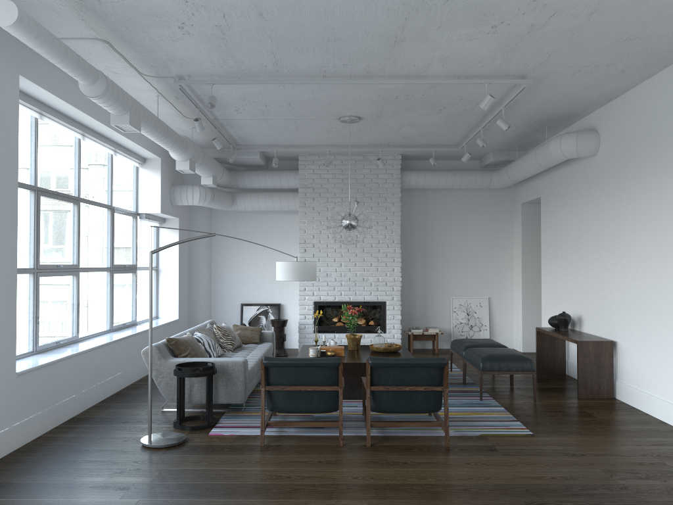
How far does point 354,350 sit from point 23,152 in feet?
93.9

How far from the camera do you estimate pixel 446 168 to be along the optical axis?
1002 cm

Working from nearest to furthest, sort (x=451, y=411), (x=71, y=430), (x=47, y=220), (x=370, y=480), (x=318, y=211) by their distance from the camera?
(x=370, y=480)
(x=71, y=430)
(x=451, y=411)
(x=318, y=211)
(x=47, y=220)

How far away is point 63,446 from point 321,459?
6.77 feet

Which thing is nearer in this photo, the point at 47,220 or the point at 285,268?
the point at 285,268

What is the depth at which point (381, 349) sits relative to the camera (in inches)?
266

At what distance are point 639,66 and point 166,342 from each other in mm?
5143

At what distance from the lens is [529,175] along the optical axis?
27.0ft

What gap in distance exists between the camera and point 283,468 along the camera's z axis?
13.5 ft

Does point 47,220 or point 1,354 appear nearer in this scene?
point 1,354

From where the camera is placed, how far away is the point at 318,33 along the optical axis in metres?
4.51

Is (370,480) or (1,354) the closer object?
(370,480)

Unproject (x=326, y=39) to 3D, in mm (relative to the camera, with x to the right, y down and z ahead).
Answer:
(-76, -1693, 4641)

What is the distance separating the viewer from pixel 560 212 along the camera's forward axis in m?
7.85

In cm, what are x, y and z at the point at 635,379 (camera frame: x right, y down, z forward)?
(301, 127, 586)

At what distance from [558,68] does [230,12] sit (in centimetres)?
301

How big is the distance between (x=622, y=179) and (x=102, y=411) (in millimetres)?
5799

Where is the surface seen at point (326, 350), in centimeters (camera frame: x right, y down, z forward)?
(-11, 110, 654)

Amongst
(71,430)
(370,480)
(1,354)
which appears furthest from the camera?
(71,430)

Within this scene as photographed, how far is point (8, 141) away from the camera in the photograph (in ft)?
14.6

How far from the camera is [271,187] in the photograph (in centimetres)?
964

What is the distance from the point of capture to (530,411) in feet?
18.7

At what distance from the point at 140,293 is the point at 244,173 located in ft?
91.7
